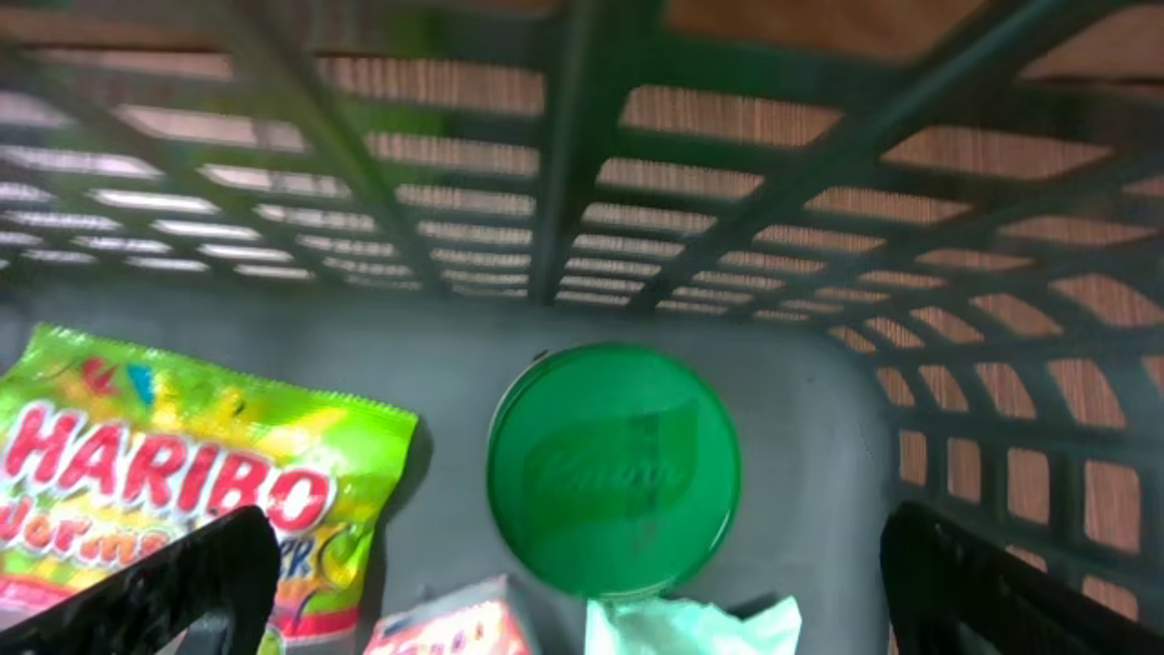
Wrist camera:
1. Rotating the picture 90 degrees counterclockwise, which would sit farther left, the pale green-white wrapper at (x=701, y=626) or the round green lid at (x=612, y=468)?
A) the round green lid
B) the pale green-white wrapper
A)
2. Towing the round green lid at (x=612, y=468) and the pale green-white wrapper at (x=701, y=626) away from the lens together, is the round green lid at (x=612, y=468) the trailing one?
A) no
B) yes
B)
